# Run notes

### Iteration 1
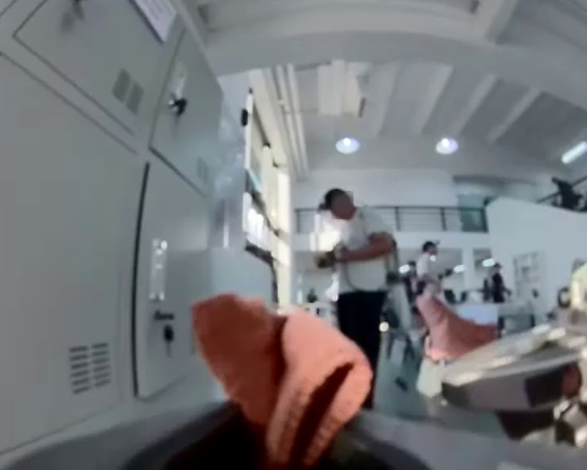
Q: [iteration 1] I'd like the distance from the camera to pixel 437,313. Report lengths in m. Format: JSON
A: {"estimate_m": 2.00}
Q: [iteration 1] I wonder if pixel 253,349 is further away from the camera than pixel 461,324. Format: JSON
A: {"estimate": false}

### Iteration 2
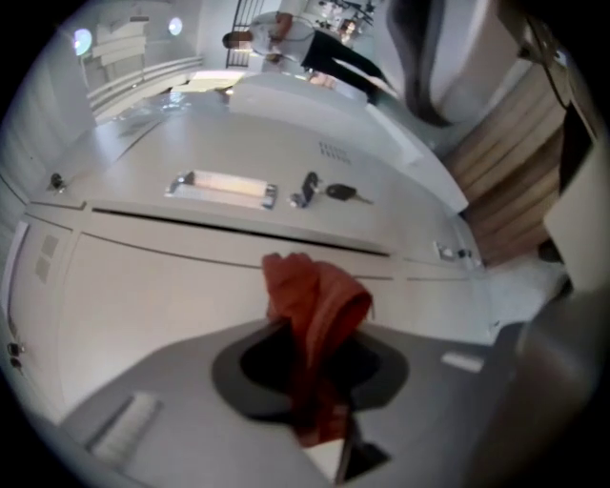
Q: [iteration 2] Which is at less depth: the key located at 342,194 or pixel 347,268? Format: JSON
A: {"estimate": "key located at 342,194"}
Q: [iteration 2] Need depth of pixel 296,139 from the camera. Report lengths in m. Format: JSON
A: {"estimate_m": 0.23}

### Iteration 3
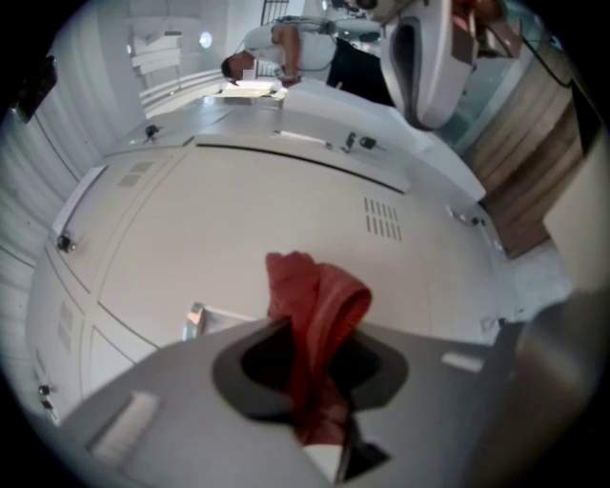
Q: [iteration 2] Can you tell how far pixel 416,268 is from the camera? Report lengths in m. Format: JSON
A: {"estimate_m": 0.21}
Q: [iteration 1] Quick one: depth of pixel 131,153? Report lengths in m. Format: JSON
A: {"estimate_m": 0.35}
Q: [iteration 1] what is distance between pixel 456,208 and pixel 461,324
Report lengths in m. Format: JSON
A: {"estimate_m": 5.80}
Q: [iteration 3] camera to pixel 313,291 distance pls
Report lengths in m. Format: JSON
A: {"estimate_m": 0.09}
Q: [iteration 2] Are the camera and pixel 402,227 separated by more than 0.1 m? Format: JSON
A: {"estimate": true}
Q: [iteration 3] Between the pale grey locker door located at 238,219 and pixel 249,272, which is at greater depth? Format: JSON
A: {"estimate": "pale grey locker door located at 238,219"}
